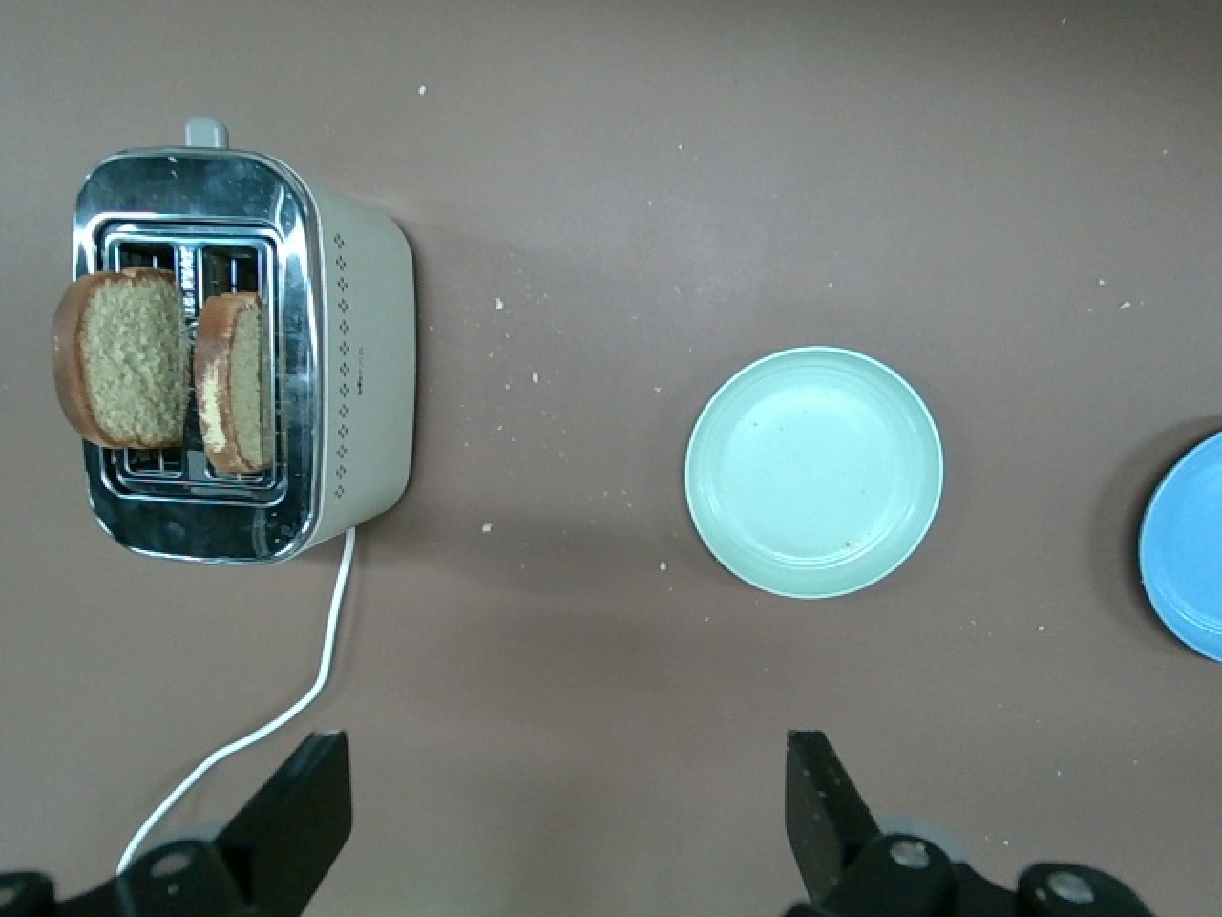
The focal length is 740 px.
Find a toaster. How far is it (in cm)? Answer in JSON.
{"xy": [205, 211], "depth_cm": 42.2}
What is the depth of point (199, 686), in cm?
66.5
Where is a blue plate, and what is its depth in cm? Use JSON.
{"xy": [1180, 530], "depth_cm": 56.9}
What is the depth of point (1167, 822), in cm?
61.1
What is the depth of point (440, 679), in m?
0.645
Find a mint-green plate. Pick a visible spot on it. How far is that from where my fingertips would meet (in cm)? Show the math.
Where the fingertips would meet: pixel (570, 746), depth ≈ 16.4 cm
Mint-green plate: pixel (816, 447), depth ≈ 58.6 cm
Ahead = object depth - fingertip depth = 58.6 - 16.4 = 42.2 cm
Right of the fingertips ≈ 16.8 cm
Down from the fingertips ≈ -7.7 cm
Distance = √(ahead² + right² + down²) = √(42.2² + 16.8² + (-7.7)²) = 46.1 cm
